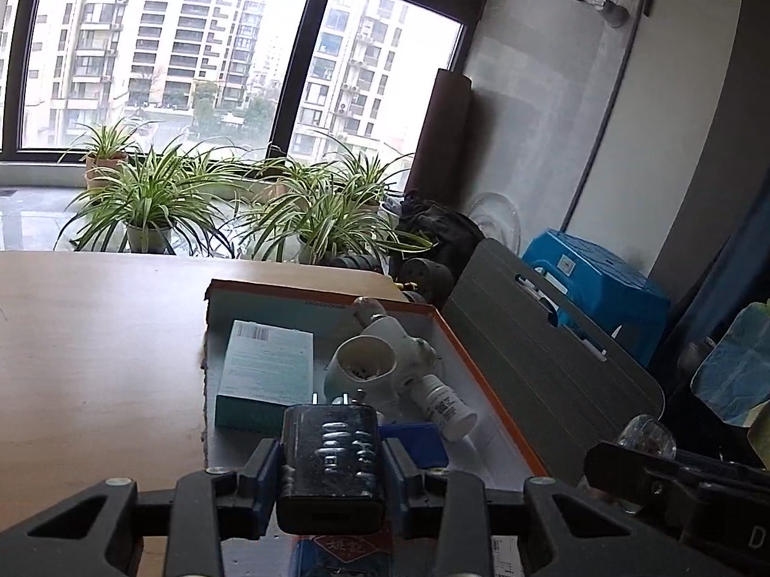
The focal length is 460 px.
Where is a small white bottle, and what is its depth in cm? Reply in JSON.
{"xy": [447, 403], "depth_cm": 35.8}
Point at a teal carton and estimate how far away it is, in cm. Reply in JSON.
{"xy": [265, 372], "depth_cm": 33.2}
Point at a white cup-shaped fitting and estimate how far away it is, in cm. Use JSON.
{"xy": [364, 366], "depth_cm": 34.1}
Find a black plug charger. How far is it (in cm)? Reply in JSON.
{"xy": [331, 459], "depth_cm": 13.7}
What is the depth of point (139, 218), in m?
1.108
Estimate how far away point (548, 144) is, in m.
1.305
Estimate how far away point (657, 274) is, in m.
0.884
